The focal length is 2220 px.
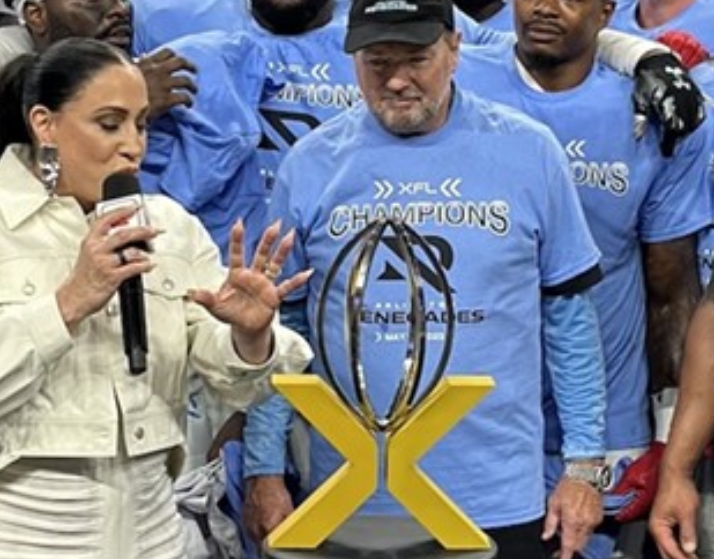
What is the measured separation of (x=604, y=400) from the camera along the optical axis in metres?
4.91

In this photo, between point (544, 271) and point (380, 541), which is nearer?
point (380, 541)

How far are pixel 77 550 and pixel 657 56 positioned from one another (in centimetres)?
192

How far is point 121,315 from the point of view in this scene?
3933mm

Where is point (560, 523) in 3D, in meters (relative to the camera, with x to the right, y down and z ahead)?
(0.44, 0.53, 4.82)

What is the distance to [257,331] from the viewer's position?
391 cm

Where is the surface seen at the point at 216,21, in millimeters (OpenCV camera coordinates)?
(-367, -671, 5833)

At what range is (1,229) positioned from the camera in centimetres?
400

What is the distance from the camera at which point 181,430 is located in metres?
4.14

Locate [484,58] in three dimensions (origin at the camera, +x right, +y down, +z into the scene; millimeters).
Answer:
(301, -522, 5266)

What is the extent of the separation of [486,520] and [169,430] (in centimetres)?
87

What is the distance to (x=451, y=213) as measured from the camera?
4.58 metres

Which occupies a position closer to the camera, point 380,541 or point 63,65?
point 380,541

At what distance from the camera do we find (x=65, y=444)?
394 cm

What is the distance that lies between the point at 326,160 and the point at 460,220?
327mm

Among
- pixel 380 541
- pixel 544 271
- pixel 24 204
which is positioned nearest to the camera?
pixel 380 541

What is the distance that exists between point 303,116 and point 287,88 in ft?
0.27

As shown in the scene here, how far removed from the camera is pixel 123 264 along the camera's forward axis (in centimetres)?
372

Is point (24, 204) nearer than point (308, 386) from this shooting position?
No

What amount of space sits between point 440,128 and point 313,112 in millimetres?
871

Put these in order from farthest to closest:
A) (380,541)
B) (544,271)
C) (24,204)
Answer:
(544,271) → (24,204) → (380,541)

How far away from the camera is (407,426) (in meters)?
3.23

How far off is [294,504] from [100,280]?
1329 millimetres
